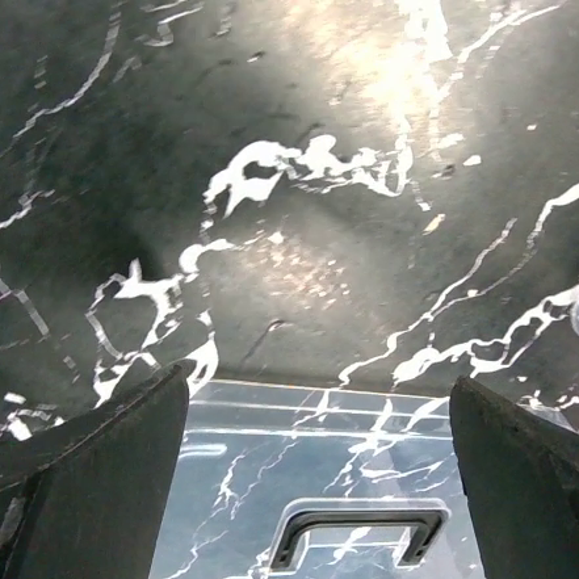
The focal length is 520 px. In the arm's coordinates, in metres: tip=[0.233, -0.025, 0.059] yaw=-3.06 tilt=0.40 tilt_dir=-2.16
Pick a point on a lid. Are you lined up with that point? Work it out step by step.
Lid: at (318, 511)
Spot straight below the gripper: (286, 307)
Gap right in the image: about 0.007 m
Gap up in the image: about -0.091 m
Image right, in the arm's axes = (cos(yaw), sin(yaw)) = (cos(-3.06), sin(-3.06)) = (-0.997, -0.082)
Image up, in the arm's axes = (-sin(yaw), cos(yaw)) = (0.082, -0.997)
Move = gap right * image right + gap up * image up = 0.007 * (-0.997, -0.082) + (-0.091) * (0.082, -0.997) = (-0.014, 0.090) m
New position = tip + move = (0.233, -0.025) + (-0.014, 0.090) = (0.219, 0.065) m
Distance to move = sqrt((-0.014)^2 + 0.090^2) = 0.091 m
Lined up (within 0.02 m)? 0.091 >= 0.02, so no
